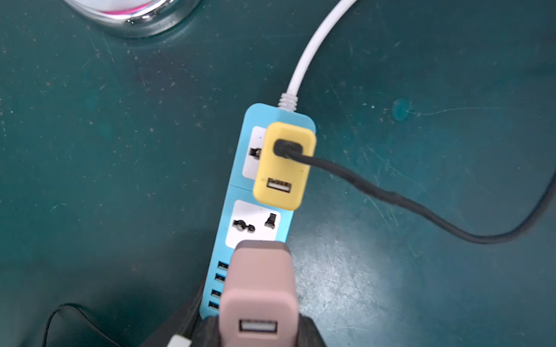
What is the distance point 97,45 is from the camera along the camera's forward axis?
0.680 feet

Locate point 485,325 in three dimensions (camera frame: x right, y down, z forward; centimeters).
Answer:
(16.2, 11.3, 21.7)

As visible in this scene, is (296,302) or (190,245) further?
(190,245)

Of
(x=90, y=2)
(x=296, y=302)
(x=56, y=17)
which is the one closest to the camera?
(x=296, y=302)

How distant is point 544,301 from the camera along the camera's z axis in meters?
0.214

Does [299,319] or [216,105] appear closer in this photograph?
[299,319]

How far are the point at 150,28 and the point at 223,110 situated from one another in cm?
8.0

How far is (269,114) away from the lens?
0.148 m

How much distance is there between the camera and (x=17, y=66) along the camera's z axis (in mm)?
210

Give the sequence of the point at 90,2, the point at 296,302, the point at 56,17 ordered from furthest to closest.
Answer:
the point at 56,17, the point at 90,2, the point at 296,302

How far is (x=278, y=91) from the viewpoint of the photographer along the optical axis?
206 millimetres

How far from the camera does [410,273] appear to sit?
0.215 meters

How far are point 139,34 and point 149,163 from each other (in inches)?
3.80

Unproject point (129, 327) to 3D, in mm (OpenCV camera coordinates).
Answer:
(-144, 139, 226)

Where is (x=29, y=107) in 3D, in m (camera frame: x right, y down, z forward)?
(-0.227, -0.056, 0.212)

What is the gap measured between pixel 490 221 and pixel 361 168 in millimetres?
101

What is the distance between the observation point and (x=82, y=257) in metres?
0.222

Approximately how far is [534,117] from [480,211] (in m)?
0.070

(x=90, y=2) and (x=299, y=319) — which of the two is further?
(x=90, y=2)

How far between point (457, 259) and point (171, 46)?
277 mm

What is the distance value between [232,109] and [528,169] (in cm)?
22.2

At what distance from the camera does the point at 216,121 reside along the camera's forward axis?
21.0 cm

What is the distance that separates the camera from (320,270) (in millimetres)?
217
